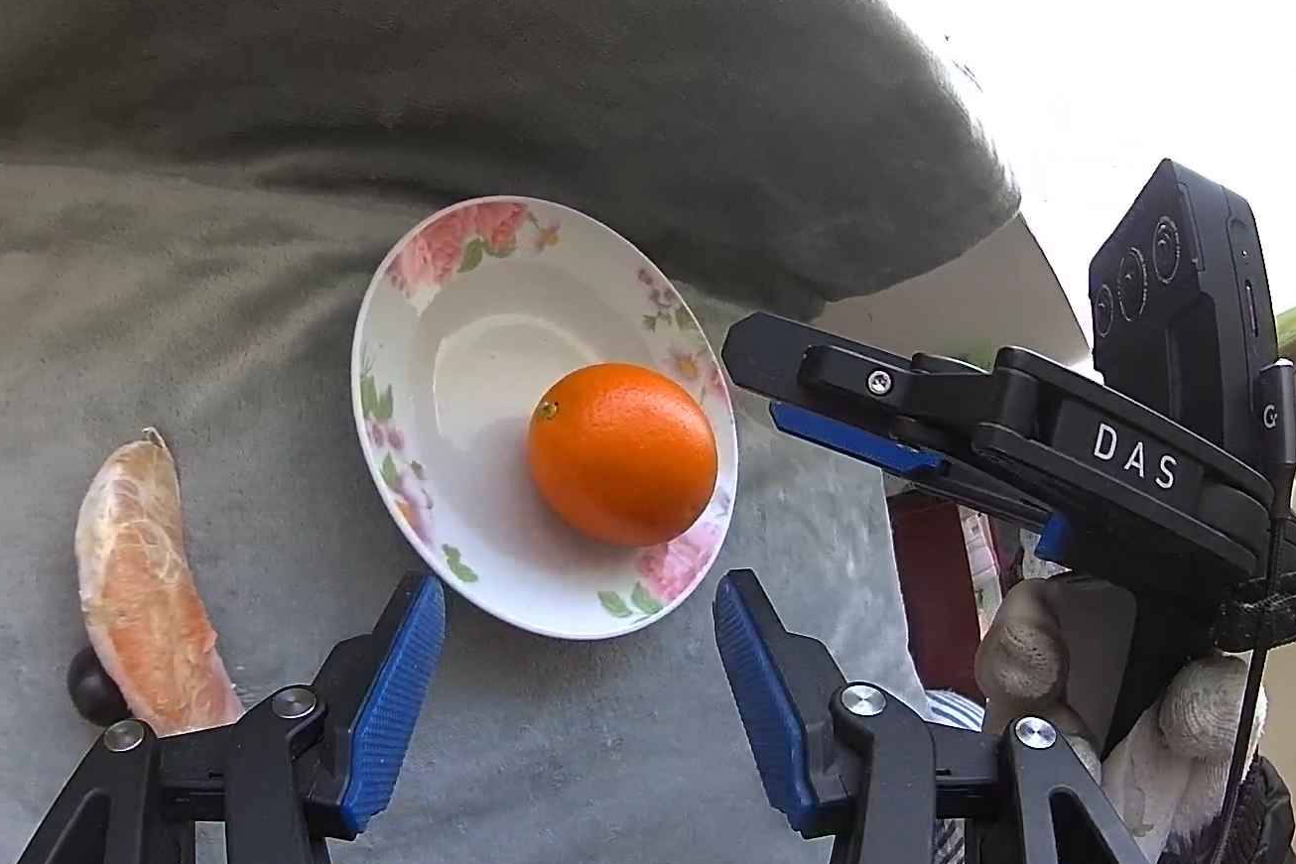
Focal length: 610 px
Input: A gripper sweeps horizontally across the image from the right edge to the left edge. Which does it pass first, the small orange fruit @ (x=619, y=439) or the dark round fruit @ (x=95, y=694)?
A. the small orange fruit
B. the dark round fruit
Output: A. the small orange fruit
Input: The small orange fruit @ (x=619, y=439) is smaller than the white floral plate @ (x=497, y=296) in real life: true or false?
A. false
B. true
Output: B. true
Input: Which of the dark round fruit @ (x=95, y=694) or the small orange fruit @ (x=619, y=439) would a right-to-left scan of the image pass over first?
A. the small orange fruit
B. the dark round fruit
Output: A. the small orange fruit
Input: Would making a life-size cutout of the small orange fruit @ (x=619, y=439) as large as the white floral plate @ (x=497, y=296) really is require scaling it up?
A. yes
B. no
Output: A. yes
Input: Which of the small orange fruit @ (x=619, y=439) or the dark round fruit @ (x=95, y=694) could a straight wire from the camera reach using the shorter length?
A. the small orange fruit
B. the dark round fruit
Output: B. the dark round fruit
Input: Someone ordered these by distance from the lens, farthest first: the small orange fruit @ (x=619, y=439), then the dark round fruit @ (x=95, y=694). Is that wrong or correct?
A. wrong
B. correct
Output: B. correct
